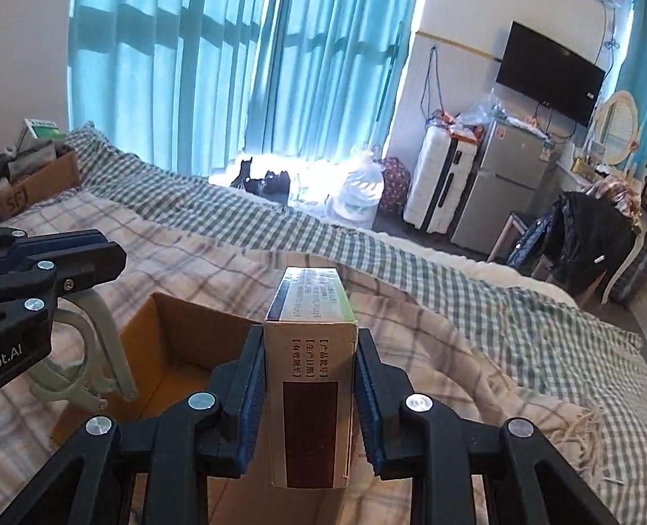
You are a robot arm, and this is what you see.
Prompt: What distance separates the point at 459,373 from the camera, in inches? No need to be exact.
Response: 15 in

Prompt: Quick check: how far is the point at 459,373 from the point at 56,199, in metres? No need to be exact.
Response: 0.75 m

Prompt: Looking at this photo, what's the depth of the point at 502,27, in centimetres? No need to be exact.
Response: 152 cm

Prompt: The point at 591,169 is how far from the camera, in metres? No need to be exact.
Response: 1.63 m

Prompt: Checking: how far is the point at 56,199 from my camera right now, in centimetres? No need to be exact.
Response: 53 cm

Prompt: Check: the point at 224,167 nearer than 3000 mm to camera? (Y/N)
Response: Y

